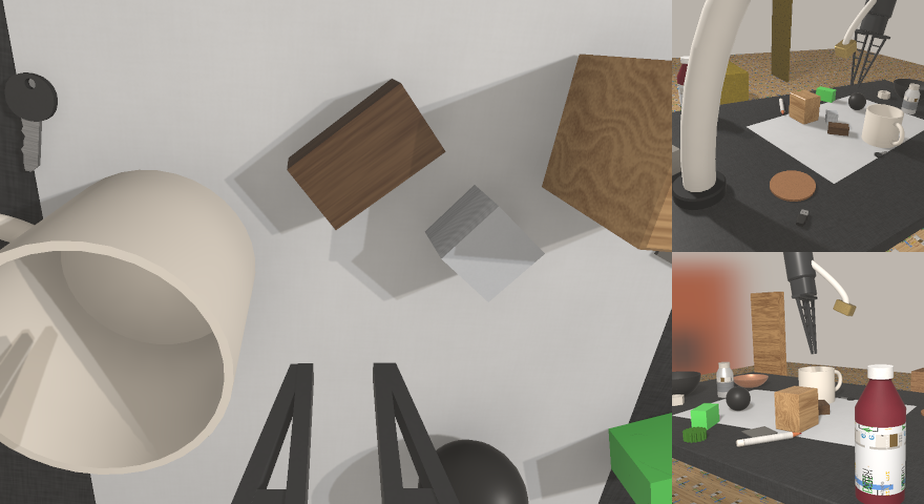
is the key at (x=31, y=112) closer than 39 centimetres to the camera
Yes.
The mug at (x=121, y=327) — depth, in cm? Leave out the unit.
23.9
Distance between point (x=424, y=88) and the ball at (x=481, y=474) please
In cm, please. Leave out the unit.
18.4
What is the distance between the camera and point (x=337, y=404), in cm? Leave out the unit.
27.0
